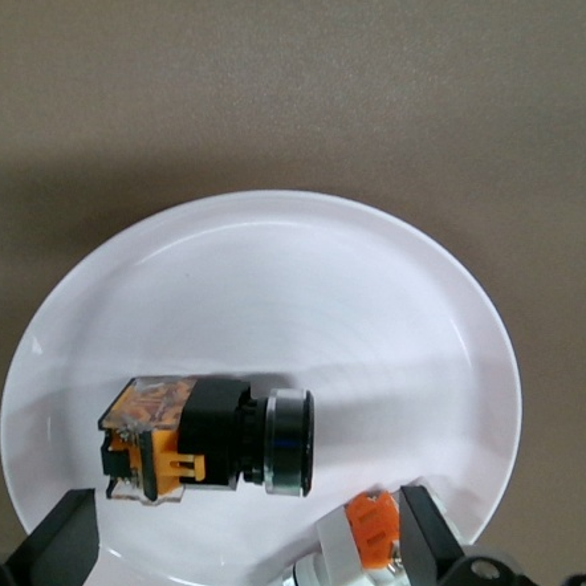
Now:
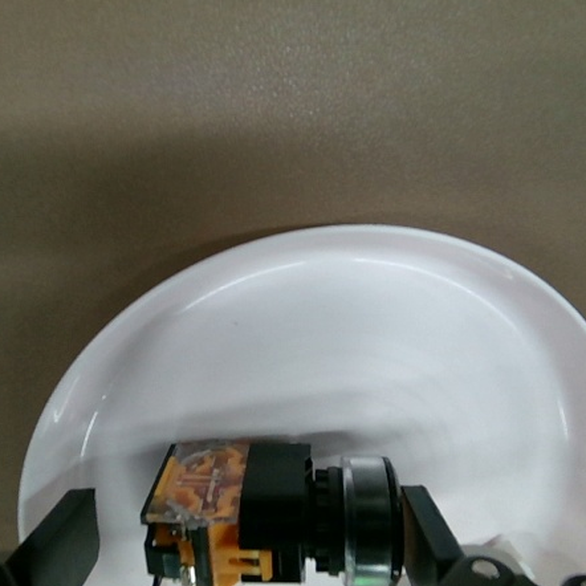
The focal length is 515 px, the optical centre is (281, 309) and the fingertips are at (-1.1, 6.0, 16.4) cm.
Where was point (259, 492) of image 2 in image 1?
[197, 409]
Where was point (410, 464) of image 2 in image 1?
[337, 406]
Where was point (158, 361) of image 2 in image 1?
[121, 305]
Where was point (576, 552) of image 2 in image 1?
[482, 491]
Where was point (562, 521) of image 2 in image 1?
[473, 465]
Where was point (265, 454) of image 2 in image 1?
[208, 385]
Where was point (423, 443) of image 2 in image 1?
[349, 389]
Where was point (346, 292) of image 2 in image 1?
[282, 251]
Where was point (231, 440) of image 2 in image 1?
[183, 377]
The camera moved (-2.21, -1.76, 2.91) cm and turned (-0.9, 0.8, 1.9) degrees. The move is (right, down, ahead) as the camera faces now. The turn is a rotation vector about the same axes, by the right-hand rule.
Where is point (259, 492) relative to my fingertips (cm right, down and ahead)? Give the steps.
Same point in image 1: (197, 409)
Lens distortion: small
Corrected for the turn = (197, 409) rotated by (0.9, -0.8, -1.9) degrees = (193, 404)
Shift in y = 404 - 492 = -88 px
Pixels from centre = 404 - 309 = 95 px
Depth = (focal length * move down - pixels from centre * move ahead) / shift = (515 * (-1.76) - 95 * 2.91) / (-88) = (-906.4 - 276.45) / (-88) = -1182.85 / (-88) = 13.4 cm
Right of the camera = (x - centre x) * depth / focal length = (259 - 281) * 13.4 / 515 = -0.6 cm
Down from the camera = (y - centre y) * depth / focal length = (492 - 309) * 13.4 / 515 = 4.8 cm
Offset = (right, down, depth) - fingertips = (-0.6, 4.8, 13.4) - (-1.1, 6.0, 16.4) = (0.5, -1.2, -3.0) cm
If I closed now, would that point be between the fingertips? maybe
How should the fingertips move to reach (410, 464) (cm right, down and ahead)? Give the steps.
Same point in image 1: (337, 406)
Lens distortion: small
Corrected for the turn = (337, 406) rotated by (0.9, -0.8, -1.9) degrees = (333, 396)
Shift in x = 333 - 410 = -77 px
Pixels from centre = 333 - 281 = 52 px
Depth = (focal length * move right - pixels from centre * move ahead) / shift = (515 * (-2.21) - 52 * 2.91) / (-77) = (-1138.15 - 151.32) / (-77) = -1289.47 / (-77) = 16.7 cm
Right of the camera = (x - centre x) * depth / focal length = (410 - 281) * 16.7 / 515 = 4.2 cm
Down from the camera = (y - centre y) * depth / focal length = (464 - 309) * 16.7 / 515 = 5.0 cm
Offset = (right, down, depth) - fingertips = (4.2, 5.0, 16.7) - (-1.1, 6.0, 16.4) = (5.3, -1.0, 0.3) cm
If I closed now, would that point be between the fingertips? no
